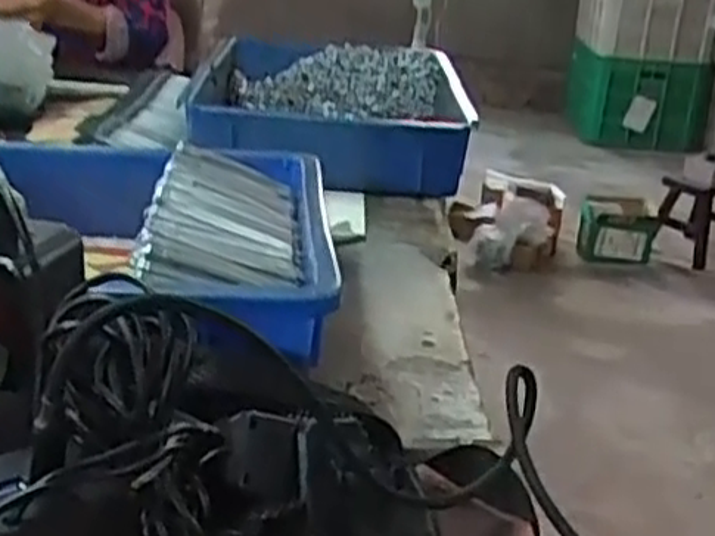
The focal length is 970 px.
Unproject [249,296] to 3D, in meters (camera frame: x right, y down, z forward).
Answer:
(-0.055, 0.015, 0.496)

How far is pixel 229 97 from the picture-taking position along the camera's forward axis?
1.139 meters

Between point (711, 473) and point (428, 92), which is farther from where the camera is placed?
point (711, 473)

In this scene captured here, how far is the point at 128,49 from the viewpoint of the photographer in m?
1.300

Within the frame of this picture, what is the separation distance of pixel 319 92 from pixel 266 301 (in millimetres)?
666

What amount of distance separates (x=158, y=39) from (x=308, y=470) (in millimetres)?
1140

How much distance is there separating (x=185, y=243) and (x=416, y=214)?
14.35 inches

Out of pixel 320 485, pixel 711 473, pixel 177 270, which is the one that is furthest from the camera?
pixel 711 473

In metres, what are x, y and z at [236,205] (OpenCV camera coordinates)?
(-0.078, -0.040, 0.623)

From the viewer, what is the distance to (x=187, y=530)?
1.152 ft

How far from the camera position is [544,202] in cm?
248.5

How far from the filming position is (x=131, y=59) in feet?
4.300

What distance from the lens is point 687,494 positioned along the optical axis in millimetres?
1650

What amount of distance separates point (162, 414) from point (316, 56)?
81.2 cm

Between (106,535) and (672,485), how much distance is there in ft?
4.882

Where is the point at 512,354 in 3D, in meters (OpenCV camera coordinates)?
(0.310, 0.173, 1.944)

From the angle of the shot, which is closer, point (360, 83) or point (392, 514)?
point (392, 514)

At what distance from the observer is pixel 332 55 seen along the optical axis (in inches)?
43.58

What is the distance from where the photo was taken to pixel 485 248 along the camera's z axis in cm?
238.9

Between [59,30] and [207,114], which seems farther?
[59,30]

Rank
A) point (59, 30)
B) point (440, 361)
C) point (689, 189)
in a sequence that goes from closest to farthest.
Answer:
point (440, 361) → point (59, 30) → point (689, 189)

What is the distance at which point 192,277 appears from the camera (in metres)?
0.504

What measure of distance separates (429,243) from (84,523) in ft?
1.619
